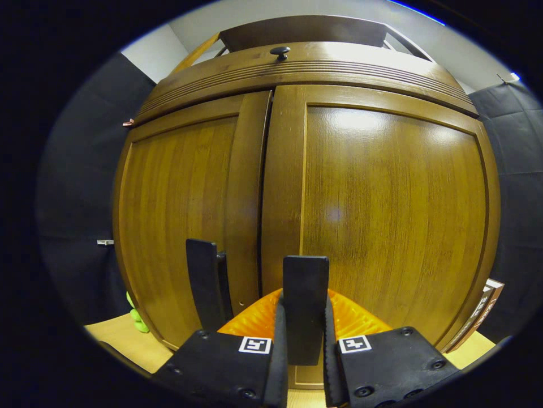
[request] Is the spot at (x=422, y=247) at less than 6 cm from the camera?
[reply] no
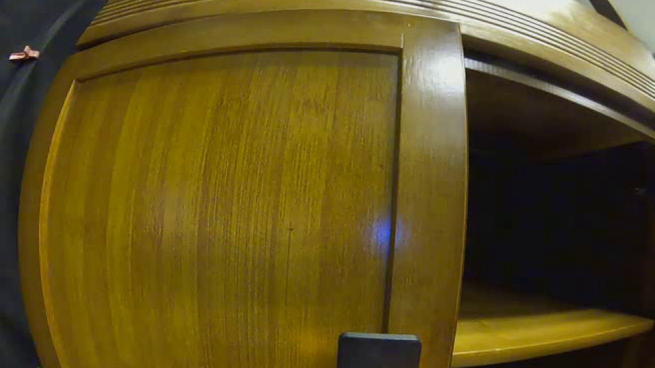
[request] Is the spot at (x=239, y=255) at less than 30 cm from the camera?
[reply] yes
